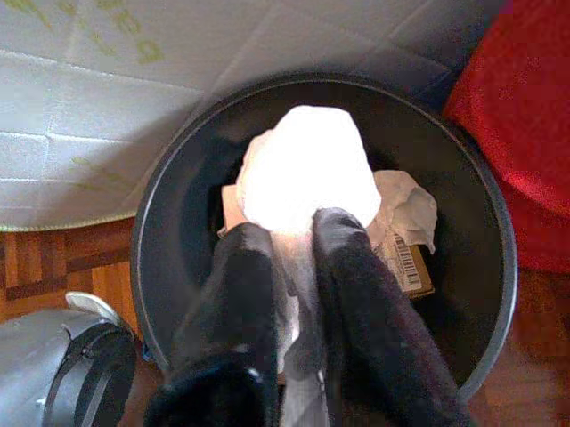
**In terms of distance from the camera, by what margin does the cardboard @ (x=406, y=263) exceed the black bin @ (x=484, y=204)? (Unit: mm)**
64 millimetres

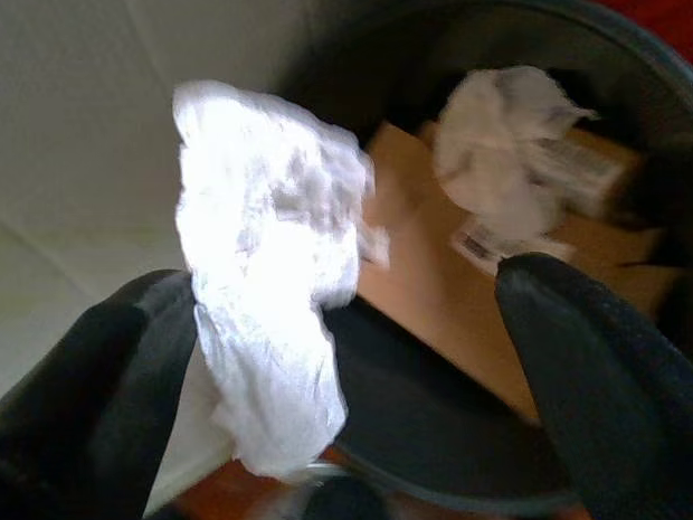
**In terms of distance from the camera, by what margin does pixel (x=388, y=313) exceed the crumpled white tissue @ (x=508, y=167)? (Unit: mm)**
94 millimetres

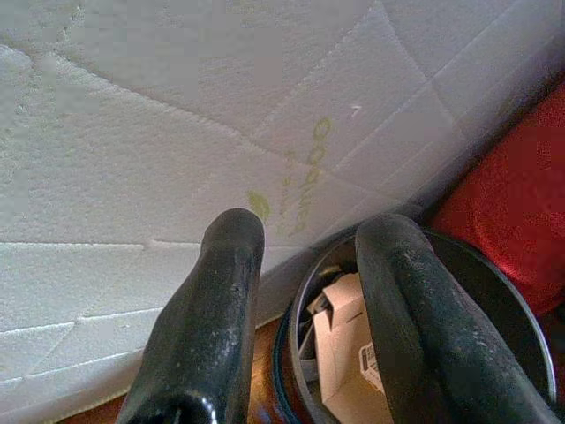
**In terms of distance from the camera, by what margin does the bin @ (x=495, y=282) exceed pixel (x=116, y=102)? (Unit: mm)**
269 millimetres

